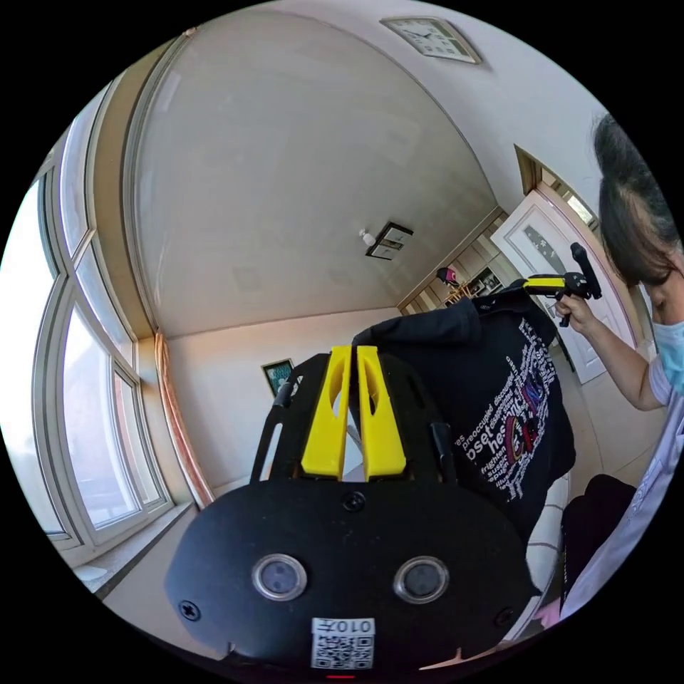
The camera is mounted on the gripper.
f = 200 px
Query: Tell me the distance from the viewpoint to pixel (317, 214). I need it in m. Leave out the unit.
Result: 1.9
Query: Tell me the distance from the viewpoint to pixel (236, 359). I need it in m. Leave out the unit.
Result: 2.7
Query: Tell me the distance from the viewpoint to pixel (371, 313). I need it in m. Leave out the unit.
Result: 4.6
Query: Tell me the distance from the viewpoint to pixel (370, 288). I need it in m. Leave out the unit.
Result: 3.9
